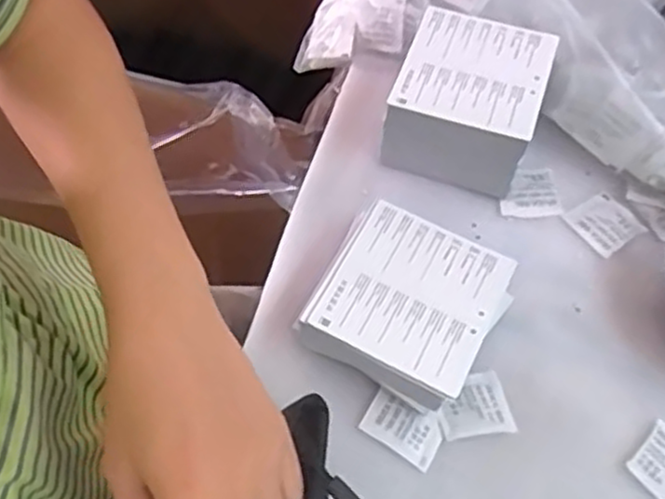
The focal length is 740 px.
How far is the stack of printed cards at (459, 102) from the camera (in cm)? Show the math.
Edge pixels: (488, 20), (443, 183)
Real size: about 11.6 cm
Size in the image = sqrt((488 - 443)^2 + (183 - 20)^2) = 169 px
Distance from the camera = focal length * real size / size in the image = 740 * 11.6 / 169 = 50.8 cm
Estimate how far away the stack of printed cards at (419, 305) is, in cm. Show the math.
Edge pixels: (332, 261), (483, 342)
Real size: about 10.1 cm
Size in the image = sqrt((483 - 332)^2 + (342 - 261)^2) = 171 px
Distance from the camera = focal length * real size / size in the image = 740 * 10.1 / 171 = 43.7 cm
